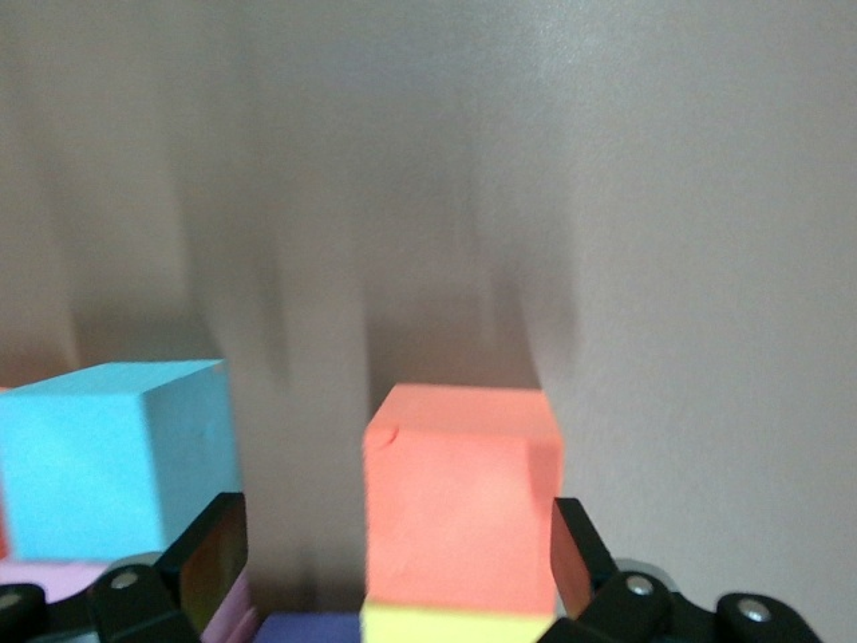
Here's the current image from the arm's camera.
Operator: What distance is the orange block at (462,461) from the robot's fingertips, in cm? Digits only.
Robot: 2.9
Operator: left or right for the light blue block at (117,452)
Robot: left
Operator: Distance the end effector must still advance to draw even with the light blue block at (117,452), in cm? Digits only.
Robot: 1.2
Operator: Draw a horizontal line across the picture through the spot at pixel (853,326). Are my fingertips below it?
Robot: yes
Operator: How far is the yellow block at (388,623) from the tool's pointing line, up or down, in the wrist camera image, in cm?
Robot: 3.4 down
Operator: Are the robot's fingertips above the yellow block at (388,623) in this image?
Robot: yes
